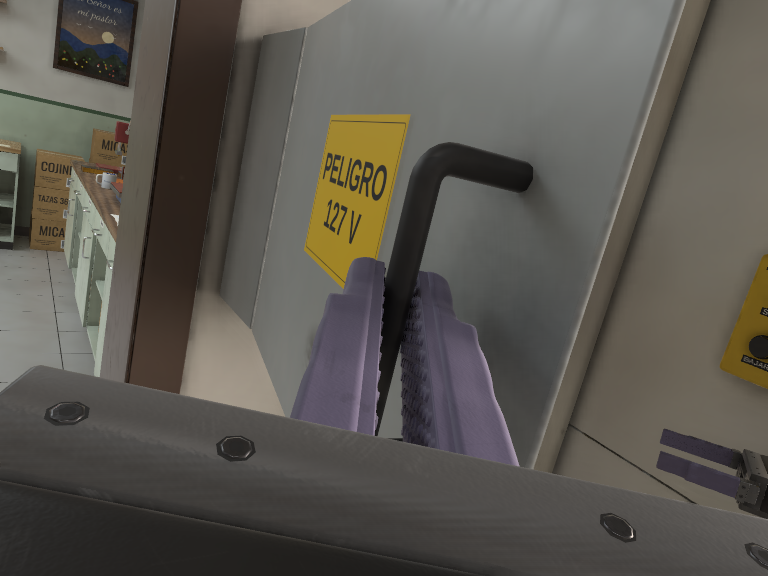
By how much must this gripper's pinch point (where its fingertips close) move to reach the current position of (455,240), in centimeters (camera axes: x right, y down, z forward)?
(2.4, -2.1, 1.9)

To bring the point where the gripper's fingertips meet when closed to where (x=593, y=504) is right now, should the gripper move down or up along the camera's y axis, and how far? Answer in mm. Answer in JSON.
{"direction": "down", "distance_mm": 27}

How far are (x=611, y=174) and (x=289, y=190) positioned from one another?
0.367 m

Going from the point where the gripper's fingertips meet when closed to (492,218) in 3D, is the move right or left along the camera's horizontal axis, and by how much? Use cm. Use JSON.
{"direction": "right", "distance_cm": 3.4}

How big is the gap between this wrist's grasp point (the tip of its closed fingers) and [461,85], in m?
0.094

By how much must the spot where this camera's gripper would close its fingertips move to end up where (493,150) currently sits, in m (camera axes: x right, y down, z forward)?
(0.036, -0.052, 0.003)

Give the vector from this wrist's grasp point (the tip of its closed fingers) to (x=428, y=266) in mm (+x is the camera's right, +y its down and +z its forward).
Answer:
(15, -12, 36)

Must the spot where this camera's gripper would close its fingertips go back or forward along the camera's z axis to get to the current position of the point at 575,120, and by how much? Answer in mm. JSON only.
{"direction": "back", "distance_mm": 33}

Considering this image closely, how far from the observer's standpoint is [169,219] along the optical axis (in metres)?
0.575

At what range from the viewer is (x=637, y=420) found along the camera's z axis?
3.415 feet

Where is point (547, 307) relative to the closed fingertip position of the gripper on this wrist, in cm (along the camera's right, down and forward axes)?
(4.4, 0.3, -3.2)

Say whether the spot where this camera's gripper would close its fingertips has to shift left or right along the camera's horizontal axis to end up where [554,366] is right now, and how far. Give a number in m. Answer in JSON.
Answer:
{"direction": "right", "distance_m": 0.044}

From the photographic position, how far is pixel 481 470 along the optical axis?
74 millimetres

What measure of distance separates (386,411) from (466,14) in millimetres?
173

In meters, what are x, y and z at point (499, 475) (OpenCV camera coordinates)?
(0.016, 0.026, 0.074)

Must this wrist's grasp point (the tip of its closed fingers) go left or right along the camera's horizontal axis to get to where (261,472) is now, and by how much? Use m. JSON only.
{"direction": "left", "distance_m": 0.018}

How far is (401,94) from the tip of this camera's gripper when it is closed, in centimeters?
13.2

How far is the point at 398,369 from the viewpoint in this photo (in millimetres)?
236

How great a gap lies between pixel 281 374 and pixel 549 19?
321 mm

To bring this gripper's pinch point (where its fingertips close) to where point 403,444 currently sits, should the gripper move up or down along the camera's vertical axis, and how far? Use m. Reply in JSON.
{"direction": "down", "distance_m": 0.019}
